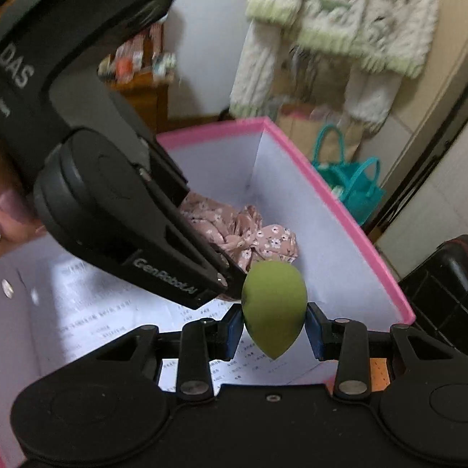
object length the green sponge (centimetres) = 5.4
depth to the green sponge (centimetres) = 13.6
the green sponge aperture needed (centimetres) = 3.3
